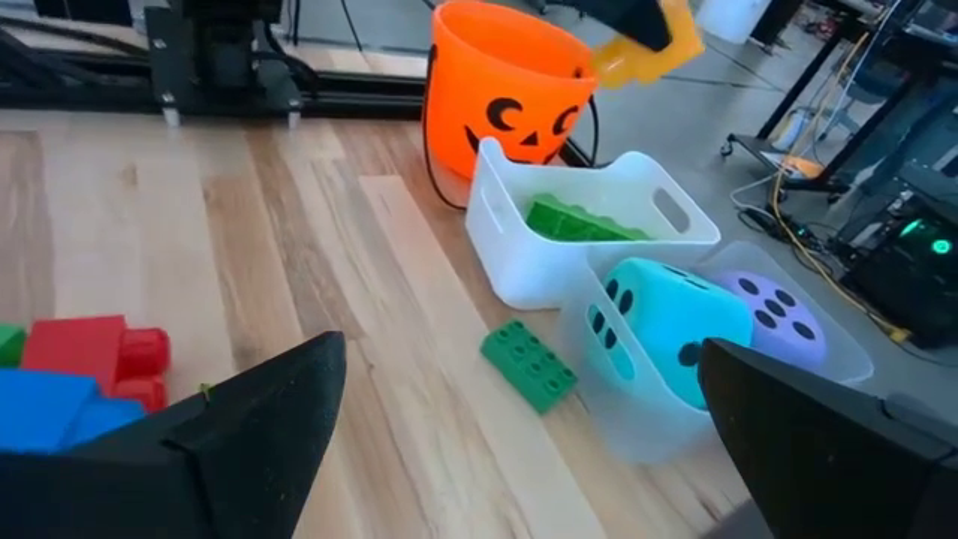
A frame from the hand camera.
To center the green brick at (530, 366) on the tool axis, the gripper moves 0.9 in right and 4.8 in down.
The white bin at (626, 192) lies ahead of the gripper tips, along the gripper axis, by 15.6 in.
The gap from the gripper tips to the teal die is around 8.7 in.
Along the tool axis, the green brick at (530, 366) sits beyond the tool tip by 7.5 in.
